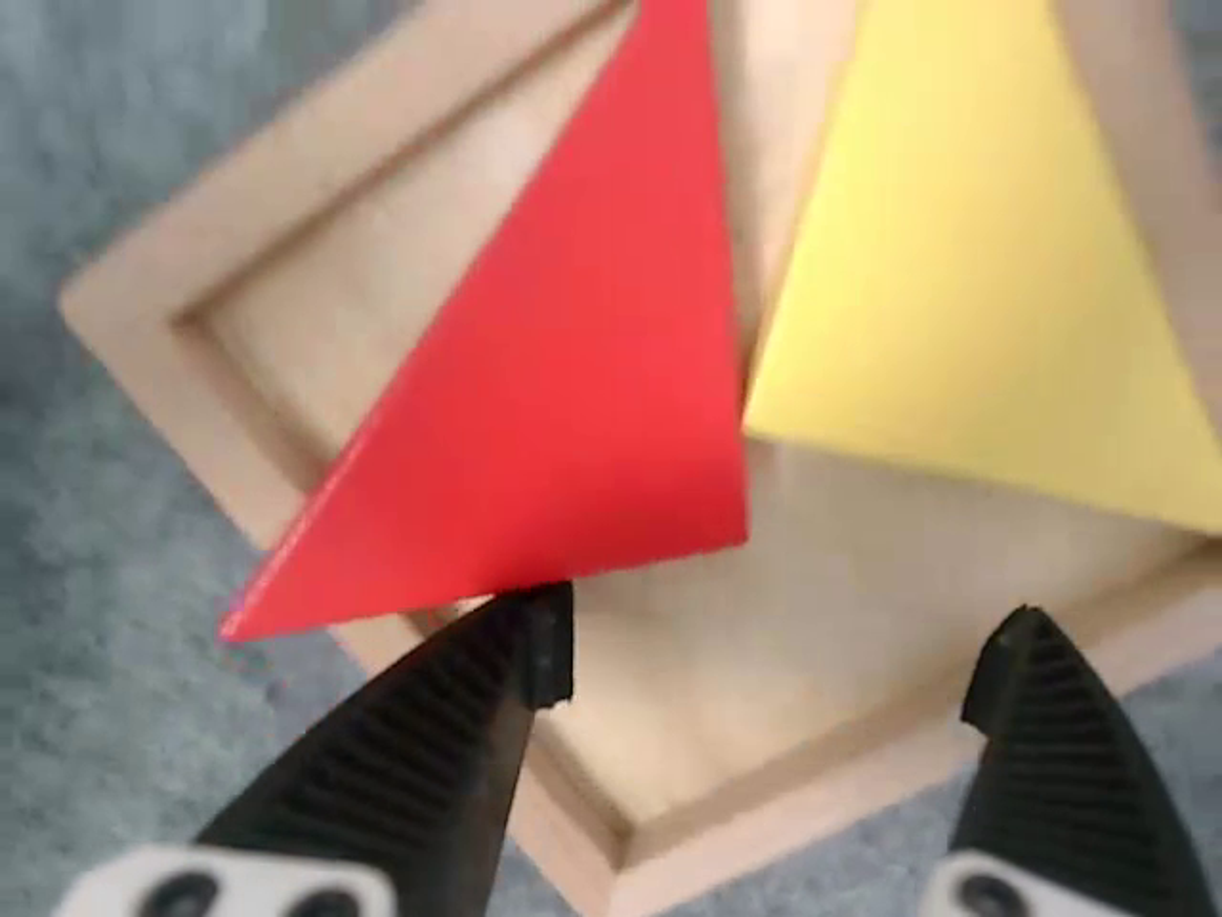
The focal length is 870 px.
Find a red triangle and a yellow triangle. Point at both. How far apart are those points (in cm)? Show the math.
Red triangle: at (552, 419), depth ≈ 11.4 cm
Yellow triangle: at (974, 285), depth ≈ 10.9 cm
Difference in the image plane ≈ 5.6 cm
Depth difference = 11.4 - 10.9 = 0.5 cm
Total distance = sqrt(difference in the image plane^2 + depth difference^2) = sqrt(5.6^2 + 0.5^2) = 5.6 cm
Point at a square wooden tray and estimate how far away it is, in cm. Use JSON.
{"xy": [159, 354], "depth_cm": 11.8}
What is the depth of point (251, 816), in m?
0.08
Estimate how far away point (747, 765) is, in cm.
14.2
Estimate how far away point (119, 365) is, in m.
0.12
